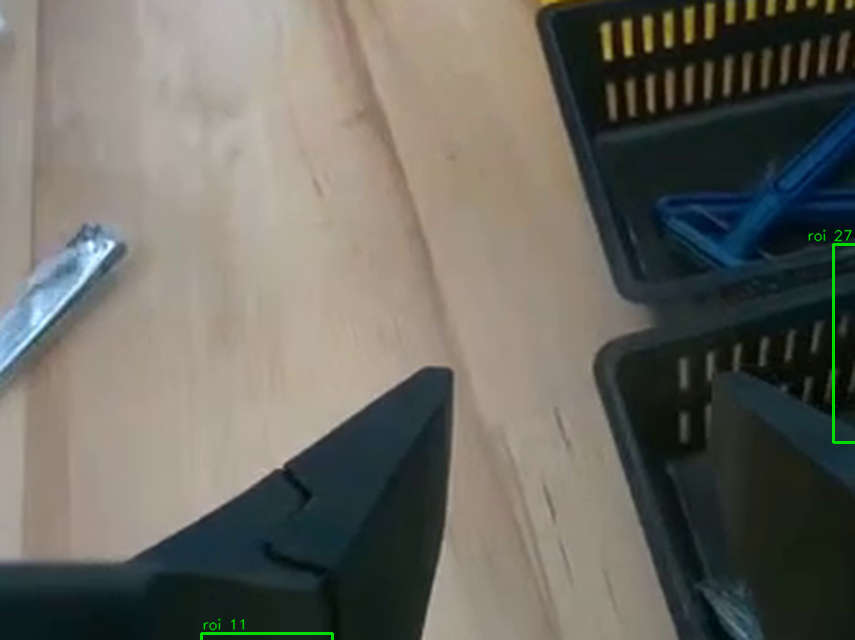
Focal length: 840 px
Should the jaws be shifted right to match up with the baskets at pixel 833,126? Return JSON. {"value": true}
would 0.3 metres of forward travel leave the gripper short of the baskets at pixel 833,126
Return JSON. {"value": false}
